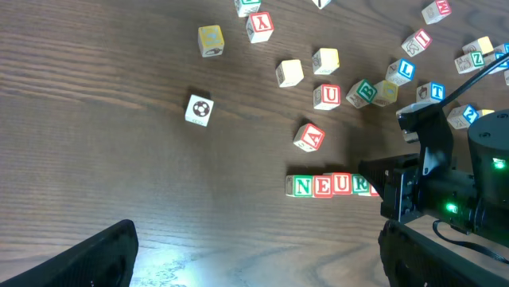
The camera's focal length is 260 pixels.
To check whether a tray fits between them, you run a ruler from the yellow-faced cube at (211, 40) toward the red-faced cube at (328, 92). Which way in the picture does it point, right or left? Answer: right
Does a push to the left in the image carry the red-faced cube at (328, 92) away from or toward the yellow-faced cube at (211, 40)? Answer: toward
